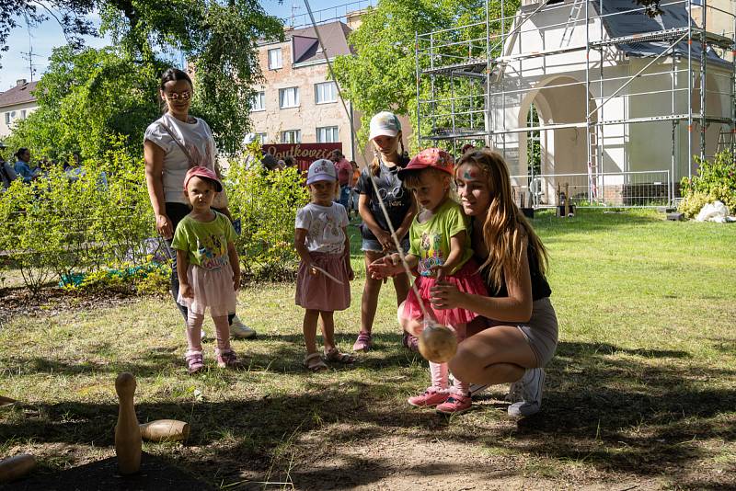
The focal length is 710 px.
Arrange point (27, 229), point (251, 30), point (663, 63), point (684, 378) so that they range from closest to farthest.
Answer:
1. point (684, 378)
2. point (27, 229)
3. point (663, 63)
4. point (251, 30)

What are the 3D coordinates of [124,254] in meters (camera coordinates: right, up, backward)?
(-2.83, -0.10, -8.27)

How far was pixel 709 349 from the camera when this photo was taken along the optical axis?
16.1ft

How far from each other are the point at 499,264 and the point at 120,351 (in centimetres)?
338

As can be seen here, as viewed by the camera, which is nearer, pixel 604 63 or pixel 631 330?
pixel 631 330

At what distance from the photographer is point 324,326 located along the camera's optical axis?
193 inches

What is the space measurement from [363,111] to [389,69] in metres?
2.90

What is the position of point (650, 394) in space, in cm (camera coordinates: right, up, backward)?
(159, -84, -399)

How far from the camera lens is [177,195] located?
485 cm

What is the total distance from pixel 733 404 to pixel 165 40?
74.1 ft

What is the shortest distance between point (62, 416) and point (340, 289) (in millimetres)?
1898

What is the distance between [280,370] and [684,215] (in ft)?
45.9

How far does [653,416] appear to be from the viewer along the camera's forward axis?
3.63 m

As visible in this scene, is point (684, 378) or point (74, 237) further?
point (74, 237)

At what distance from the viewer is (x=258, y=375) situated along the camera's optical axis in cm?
461

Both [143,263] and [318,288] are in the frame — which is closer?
[318,288]

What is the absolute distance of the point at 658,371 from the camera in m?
4.44

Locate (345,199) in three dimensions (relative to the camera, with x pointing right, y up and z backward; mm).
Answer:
(-558, 1150, -17578)

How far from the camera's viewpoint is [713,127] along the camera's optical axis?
24.2 metres

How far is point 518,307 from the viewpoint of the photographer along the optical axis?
3.30 meters

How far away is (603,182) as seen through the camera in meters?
22.0

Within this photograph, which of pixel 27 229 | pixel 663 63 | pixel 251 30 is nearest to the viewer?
pixel 27 229

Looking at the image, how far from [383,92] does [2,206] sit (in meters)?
30.8
